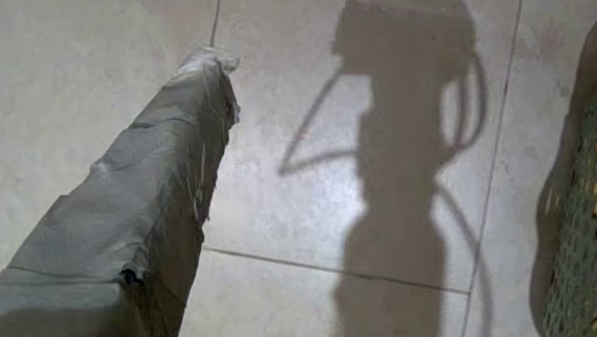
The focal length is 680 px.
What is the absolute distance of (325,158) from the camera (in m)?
0.762

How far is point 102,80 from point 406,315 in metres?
0.431

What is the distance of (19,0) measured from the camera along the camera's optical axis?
2.623 ft

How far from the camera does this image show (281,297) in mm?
778

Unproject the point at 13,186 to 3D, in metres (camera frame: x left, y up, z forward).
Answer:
(0.322, -0.018, 0.814)

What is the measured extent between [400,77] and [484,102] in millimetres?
98

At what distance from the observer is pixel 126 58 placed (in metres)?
0.787

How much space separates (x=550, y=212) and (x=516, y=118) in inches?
4.34

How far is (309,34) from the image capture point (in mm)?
757

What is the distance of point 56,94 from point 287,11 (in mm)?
277

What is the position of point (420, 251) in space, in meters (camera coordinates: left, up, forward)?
(-0.134, -0.091, 0.753)

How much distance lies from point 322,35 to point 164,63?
7.12 inches

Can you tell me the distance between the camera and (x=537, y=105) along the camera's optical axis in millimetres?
725

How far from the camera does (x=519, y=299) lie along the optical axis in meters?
0.741

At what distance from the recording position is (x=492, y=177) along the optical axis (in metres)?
0.737

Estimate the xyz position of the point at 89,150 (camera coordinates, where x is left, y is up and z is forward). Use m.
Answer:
(0.235, 0.022, 0.797)

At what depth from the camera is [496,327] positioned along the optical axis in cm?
74.6

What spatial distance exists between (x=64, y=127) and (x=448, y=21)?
1.474ft
